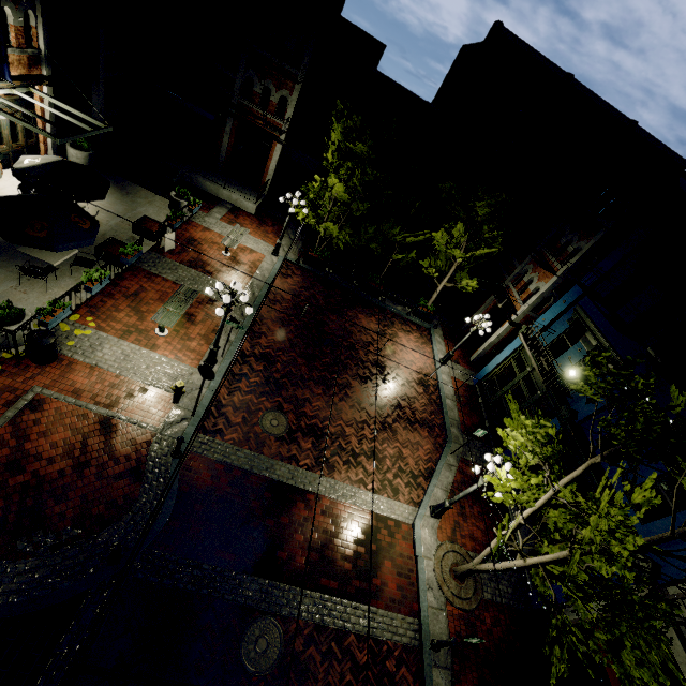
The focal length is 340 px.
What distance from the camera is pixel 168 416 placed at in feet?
33.3

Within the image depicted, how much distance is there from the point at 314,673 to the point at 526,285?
18960 mm

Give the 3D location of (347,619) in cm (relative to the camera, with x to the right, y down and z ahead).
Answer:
(12, 707, 878)

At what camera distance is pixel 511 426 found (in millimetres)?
7918

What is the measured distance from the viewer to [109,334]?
11.1 meters

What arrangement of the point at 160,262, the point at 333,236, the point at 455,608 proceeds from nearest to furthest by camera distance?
the point at 455,608
the point at 160,262
the point at 333,236

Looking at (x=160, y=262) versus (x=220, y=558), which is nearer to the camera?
(x=220, y=558)

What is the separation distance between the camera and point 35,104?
46.3 feet

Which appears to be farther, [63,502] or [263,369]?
[263,369]

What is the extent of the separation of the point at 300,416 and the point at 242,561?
191 inches

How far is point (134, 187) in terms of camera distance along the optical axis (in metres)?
17.3

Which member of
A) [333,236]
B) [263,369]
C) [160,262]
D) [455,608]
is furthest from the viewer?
[333,236]

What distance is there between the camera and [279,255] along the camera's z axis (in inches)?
746

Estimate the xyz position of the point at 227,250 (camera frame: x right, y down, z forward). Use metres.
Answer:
(-5.62, -4.52, 16.72)

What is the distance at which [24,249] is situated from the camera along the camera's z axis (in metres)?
10.9

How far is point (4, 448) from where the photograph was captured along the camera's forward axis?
26.1 ft

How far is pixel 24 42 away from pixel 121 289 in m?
9.62

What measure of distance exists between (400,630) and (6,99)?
22.3 m

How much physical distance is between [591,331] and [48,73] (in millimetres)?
23904

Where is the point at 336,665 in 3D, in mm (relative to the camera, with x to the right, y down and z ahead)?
(-163, 7557, 8047)

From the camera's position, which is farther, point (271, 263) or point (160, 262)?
point (271, 263)

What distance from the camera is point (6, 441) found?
808cm

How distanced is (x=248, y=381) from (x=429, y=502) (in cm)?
780
